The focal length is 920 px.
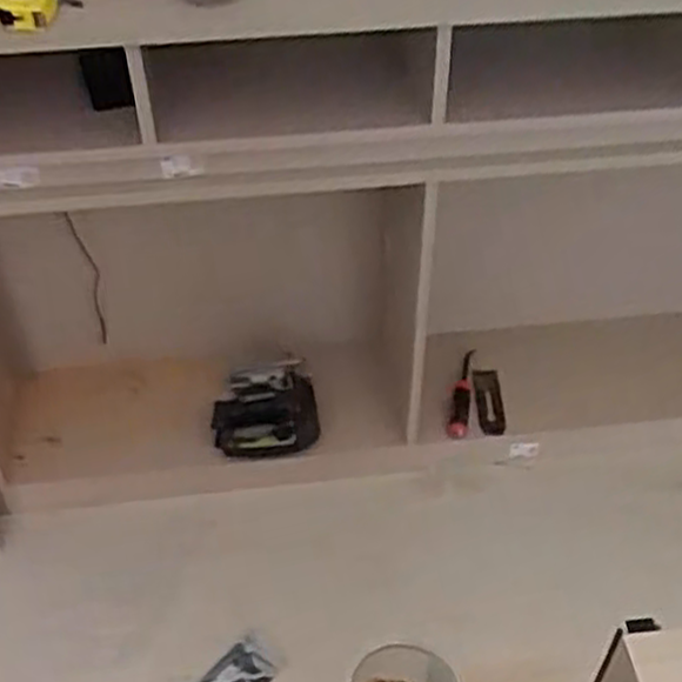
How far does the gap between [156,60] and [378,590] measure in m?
0.943

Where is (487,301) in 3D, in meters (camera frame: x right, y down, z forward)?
(0.324, -0.080, 2.071)

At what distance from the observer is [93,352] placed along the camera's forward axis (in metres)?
1.899

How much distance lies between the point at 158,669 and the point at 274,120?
899 millimetres

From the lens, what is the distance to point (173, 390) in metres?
1.838

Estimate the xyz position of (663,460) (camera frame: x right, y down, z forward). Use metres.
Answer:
(0.669, 0.251, 1.893)

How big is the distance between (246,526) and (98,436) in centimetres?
33.7

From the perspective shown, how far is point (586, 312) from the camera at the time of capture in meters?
2.121

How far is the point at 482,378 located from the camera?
6.467ft

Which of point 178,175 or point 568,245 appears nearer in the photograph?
point 178,175

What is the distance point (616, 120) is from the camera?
1399 mm

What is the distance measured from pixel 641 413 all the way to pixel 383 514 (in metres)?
0.779

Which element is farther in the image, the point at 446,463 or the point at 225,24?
the point at 446,463

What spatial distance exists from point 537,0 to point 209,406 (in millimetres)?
928

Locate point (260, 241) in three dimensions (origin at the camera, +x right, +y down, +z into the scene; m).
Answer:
(-0.135, -0.160, 1.583)

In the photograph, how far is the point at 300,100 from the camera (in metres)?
1.274

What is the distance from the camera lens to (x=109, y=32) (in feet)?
3.839

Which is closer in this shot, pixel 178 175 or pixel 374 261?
pixel 178 175

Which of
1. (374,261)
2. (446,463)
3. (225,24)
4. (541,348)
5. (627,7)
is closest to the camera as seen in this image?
(225,24)

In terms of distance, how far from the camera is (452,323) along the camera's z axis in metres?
2.115

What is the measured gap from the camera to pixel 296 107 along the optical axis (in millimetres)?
1278

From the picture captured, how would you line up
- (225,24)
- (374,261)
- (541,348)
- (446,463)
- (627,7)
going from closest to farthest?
(225,24) < (627,7) < (374,261) < (446,463) < (541,348)

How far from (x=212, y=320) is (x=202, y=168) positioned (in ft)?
1.720
